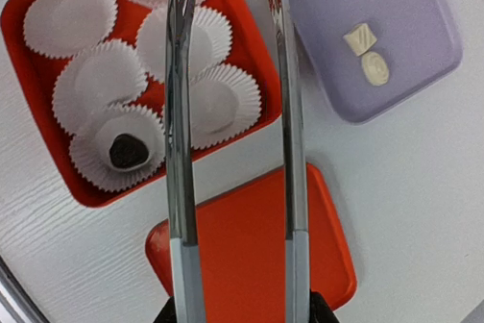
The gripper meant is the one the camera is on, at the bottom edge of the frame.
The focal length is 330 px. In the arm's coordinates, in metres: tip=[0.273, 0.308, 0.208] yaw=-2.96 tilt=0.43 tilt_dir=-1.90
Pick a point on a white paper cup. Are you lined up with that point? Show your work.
White paper cup: pixel (71, 17)
Going straight down, the gripper lands at: (190, 180)
Error right in the picture ≈ -0.109 m
Error up in the picture ≈ 0.150 m
Picture right, in the arm's axes = (cos(yaw), sin(yaw)) = (cos(-2.96), sin(-2.96)) = (-0.984, -0.181)
Picture up, in the arm's axes = (-sin(yaw), cos(yaw)) = (0.181, -0.984)
Move = error right · picture right + error up · picture up = -0.109 · (-0.984, -0.181) + 0.150 · (0.181, -0.984) = (0.134, -0.128) m
New position = tip + move = (0.273, 0.308) + (0.134, -0.128) = (0.407, 0.180) m
Length of the move = √(0.134² + (-0.128)²) = 0.185 m
Lined up (within 0.02 m)? 0.185 ≥ 0.02, so no
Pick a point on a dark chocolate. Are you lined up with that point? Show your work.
Dark chocolate: pixel (129, 152)
Going straight down, the gripper lands at: (190, 180)
Error right in the picture ≈ -0.055 m
Error up in the picture ≈ 0.029 m
Picture right, in the arm's axes = (cos(yaw), sin(yaw)) = (cos(-2.96), sin(-2.96)) = (-0.984, -0.181)
Picture up, in the arm's axes = (-sin(yaw), cos(yaw)) = (0.181, -0.984)
Move = error right · picture right + error up · picture up = -0.055 · (-0.984, -0.181) + 0.029 · (0.181, -0.984) = (0.059, -0.019) m
New position = tip + move = (0.273, 0.308) + (0.059, -0.019) = (0.332, 0.289) m
Length of the move = √(0.059² + (-0.019)²) = 0.062 m
Lined up (within 0.02 m)? 0.062 ≥ 0.02, so no
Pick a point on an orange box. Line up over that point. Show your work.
Orange box: pixel (36, 70)
Going straight down, the gripper lands at: (190, 180)
Error right in the picture ≈ -0.141 m
Error up in the picture ≈ 0.104 m
Picture right, in the arm's axes = (cos(yaw), sin(yaw)) = (cos(-2.96), sin(-2.96)) = (-0.984, -0.181)
Picture up, in the arm's axes = (-sin(yaw), cos(yaw)) = (0.181, -0.984)
Move = error right · picture right + error up · picture up = -0.141 · (-0.984, -0.181) + 0.104 · (0.181, -0.984) = (0.158, -0.077) m
New position = tip + move = (0.273, 0.308) + (0.158, -0.077) = (0.431, 0.231) m
Length of the move = √(0.158² + (-0.077)²) = 0.176 m
Already lined up (within 0.02 m)? 0.176 ≥ 0.02, so no
